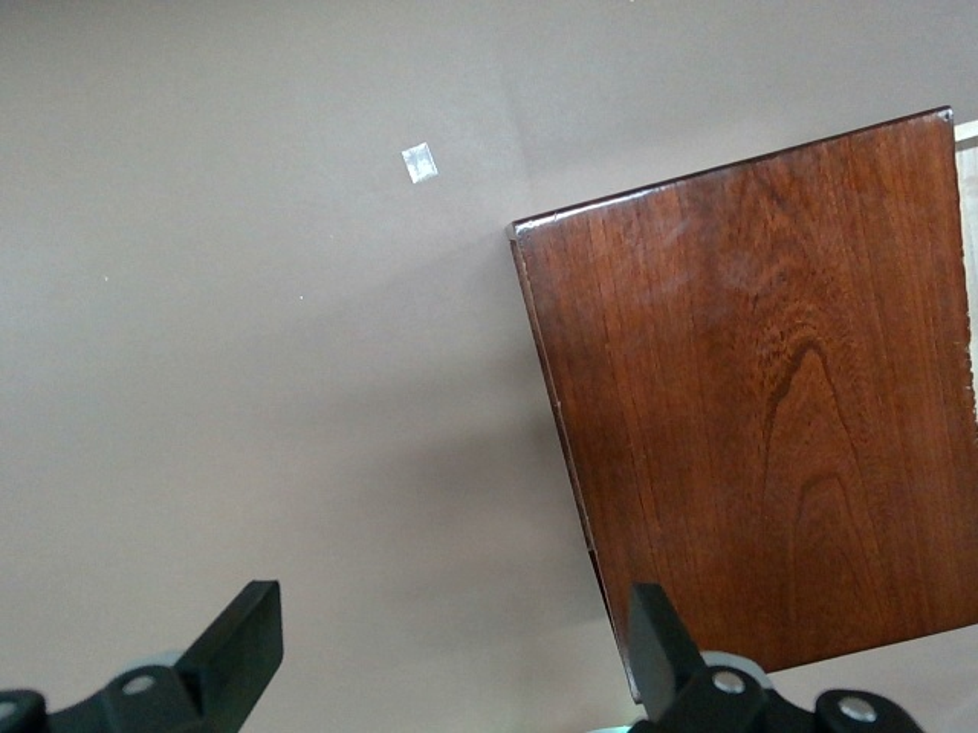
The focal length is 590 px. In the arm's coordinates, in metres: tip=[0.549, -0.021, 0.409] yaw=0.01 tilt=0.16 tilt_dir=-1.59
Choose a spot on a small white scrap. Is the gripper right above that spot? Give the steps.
Small white scrap: pixel (419, 161)
Spot straight below the gripper: (484, 335)
Error right in the picture ≈ -0.054 m
Error up in the picture ≈ 0.157 m
Picture right, in the arm's axes = (cos(yaw), sin(yaw)) = (cos(0.01), sin(0.01)) = (1.000, 0.010)
Picture up, in the arm's axes = (-sin(yaw), cos(yaw)) = (-0.010, 1.000)
Move = error right × picture right + error up × picture up = -0.054 × (1.000, 0.010) + 0.157 × (-0.010, 1.000) = (-0.056, 0.156) m
Target = tip + move = (0.549, -0.021) + (-0.056, 0.156) = (0.493, 0.135) m
Distance to move = √((-0.056)² + 0.156²) = 0.166 m
Lined up (within 0.02 m)? 0.166 ≥ 0.02, so no
